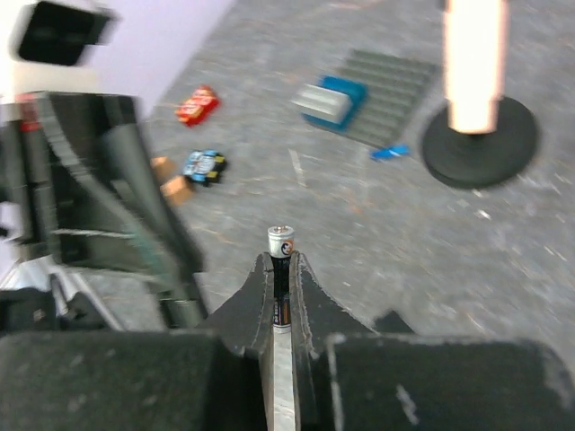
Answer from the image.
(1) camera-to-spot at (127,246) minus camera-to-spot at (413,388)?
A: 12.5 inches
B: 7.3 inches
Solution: B
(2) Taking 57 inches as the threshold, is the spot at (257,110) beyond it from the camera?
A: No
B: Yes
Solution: A
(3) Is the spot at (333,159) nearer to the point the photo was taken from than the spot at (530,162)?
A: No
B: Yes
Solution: A
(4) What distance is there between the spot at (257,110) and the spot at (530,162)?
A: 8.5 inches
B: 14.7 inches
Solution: B
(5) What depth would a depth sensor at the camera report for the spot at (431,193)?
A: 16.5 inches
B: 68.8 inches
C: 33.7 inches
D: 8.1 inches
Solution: A
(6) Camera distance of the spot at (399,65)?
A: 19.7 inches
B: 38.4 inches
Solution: A
